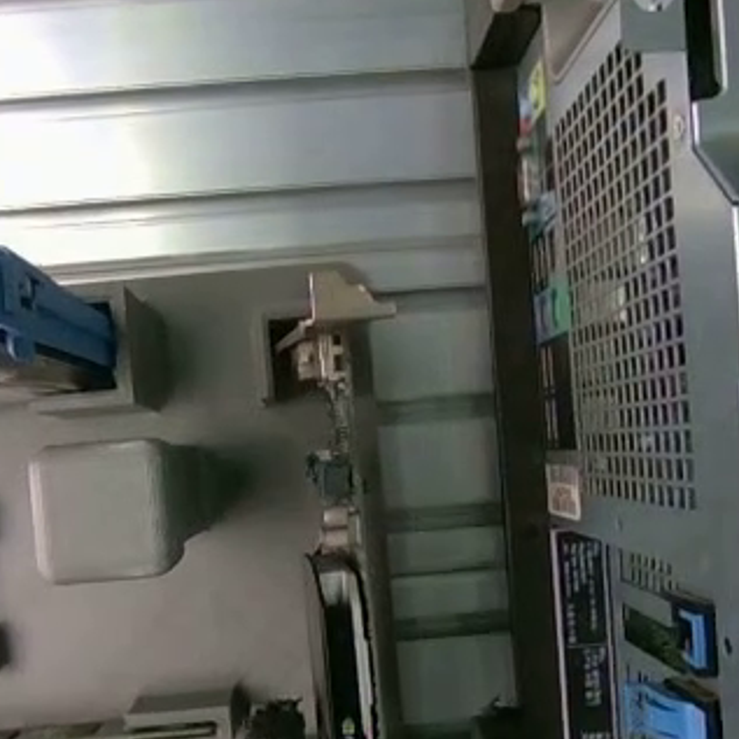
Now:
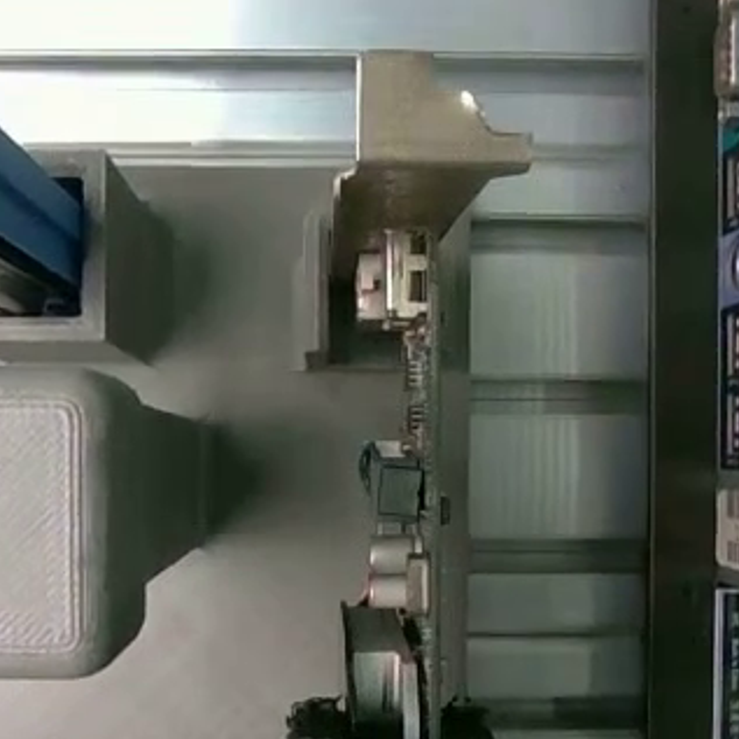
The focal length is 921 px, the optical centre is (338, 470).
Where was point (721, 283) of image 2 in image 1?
[537, 326]
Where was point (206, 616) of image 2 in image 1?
[214, 578]
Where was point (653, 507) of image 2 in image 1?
[505, 478]
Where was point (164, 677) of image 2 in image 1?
[189, 621]
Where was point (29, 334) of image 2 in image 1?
[85, 403]
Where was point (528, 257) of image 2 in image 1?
[411, 316]
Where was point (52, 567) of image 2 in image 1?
[141, 528]
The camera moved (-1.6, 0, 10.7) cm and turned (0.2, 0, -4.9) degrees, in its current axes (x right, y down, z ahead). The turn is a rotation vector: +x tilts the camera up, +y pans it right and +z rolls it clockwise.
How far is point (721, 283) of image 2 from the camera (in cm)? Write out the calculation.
Same point in image 1: (537, 326)
Lens distortion: small
With the camera's turn undone = (537, 326) rotated by (-0.2, 0, 4.9) degrees = (548, 347)
Shift in x = 548 - 721 = -173 px
Pixels from centre = 548 - 338 = 210 px
Depth = (focal length × move right - pixels from centre × move ahead) / shift = (921 × (-1.6) - 210 × 10.7) / (-173) = (-1473.6 - 2247) / (-173) = -3720.6 / (-173) = 21.5 cm
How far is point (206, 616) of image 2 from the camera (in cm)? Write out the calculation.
Same point in image 1: (214, 578)
Lens distortion: small
With the camera's turn undone = (214, 578) rotated by (-0.2, 0, 4.9) degrees = (205, 570)
Shift in y = 570 - 616 = -46 px
Pixels from centre = 570 - 470 = 100 px
Depth = (focal length × move down - pixels from centre × move ahead) / shift = (921 × 0 - 100 × 10.7) / (-46) = (0 - 1070) / (-46) = -1070 / (-46) = 23.3 cm
